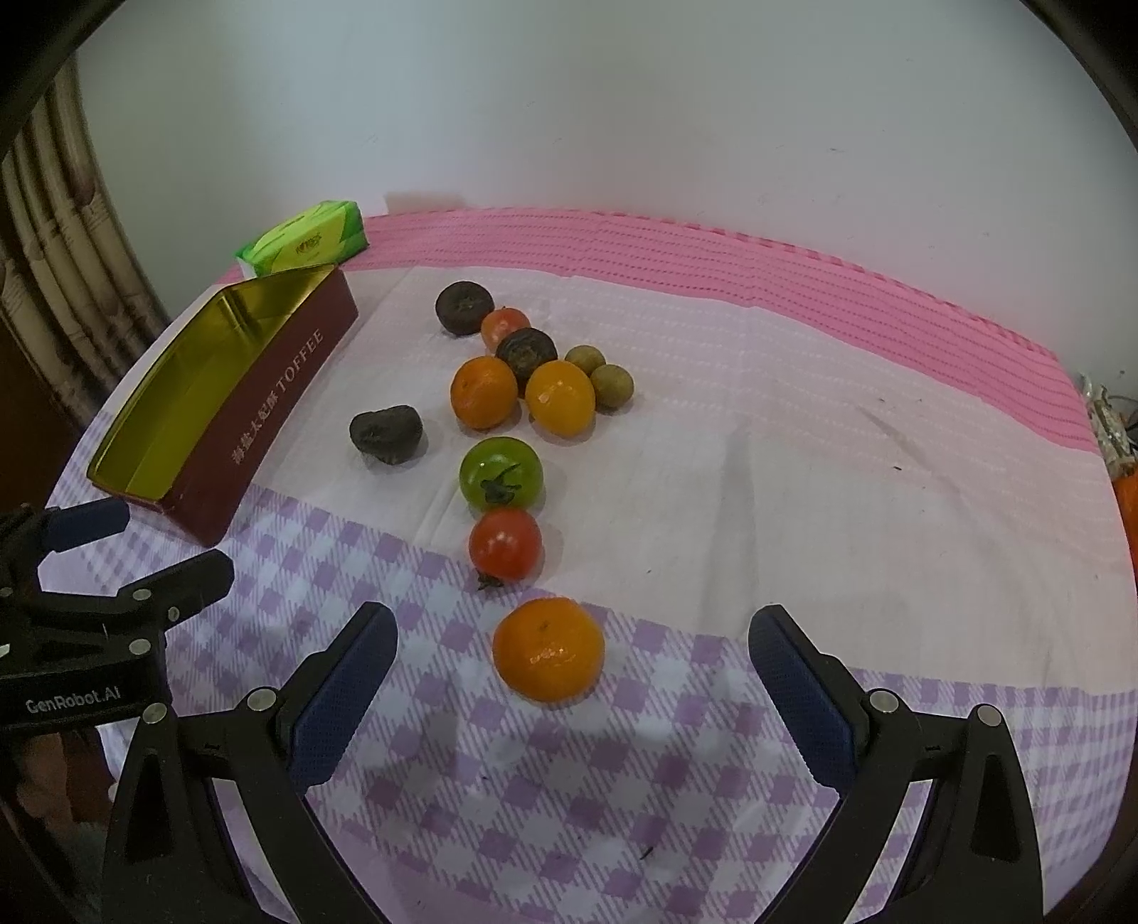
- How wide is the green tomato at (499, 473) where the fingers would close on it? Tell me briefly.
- My estimate is 37 mm.
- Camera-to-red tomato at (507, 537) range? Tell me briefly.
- 173 mm.
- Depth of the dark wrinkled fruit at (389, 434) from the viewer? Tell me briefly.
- Roughly 209 mm from the viewpoint.
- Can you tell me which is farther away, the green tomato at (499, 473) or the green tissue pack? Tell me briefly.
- My answer is the green tissue pack.
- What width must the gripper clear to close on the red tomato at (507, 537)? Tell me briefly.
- My estimate is 30 mm.
